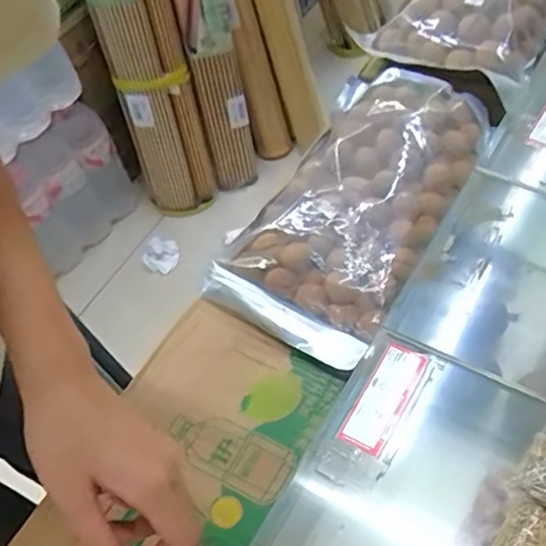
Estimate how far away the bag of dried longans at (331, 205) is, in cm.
61.3
